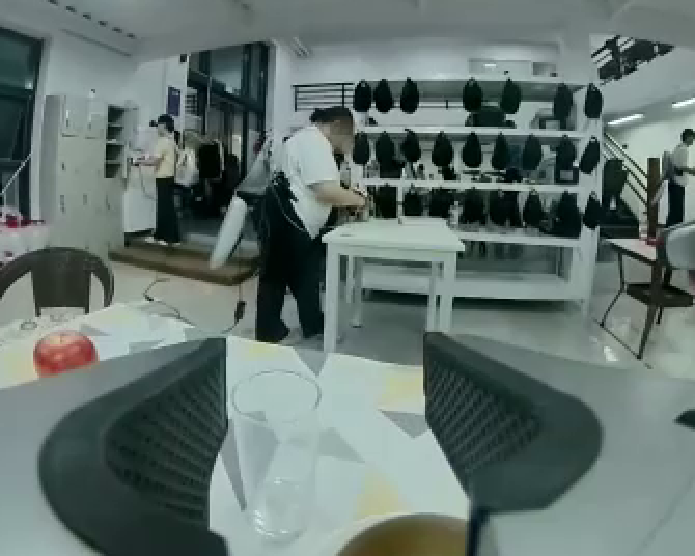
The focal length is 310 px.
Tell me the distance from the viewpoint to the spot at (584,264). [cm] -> 235.9 centimeters
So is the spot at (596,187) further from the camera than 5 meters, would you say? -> no
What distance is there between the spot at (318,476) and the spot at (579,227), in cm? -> 274.5 centimeters
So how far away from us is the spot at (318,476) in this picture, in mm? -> 288 millimeters
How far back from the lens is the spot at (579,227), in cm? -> 221.2 centimeters
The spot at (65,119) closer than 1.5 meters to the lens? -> no
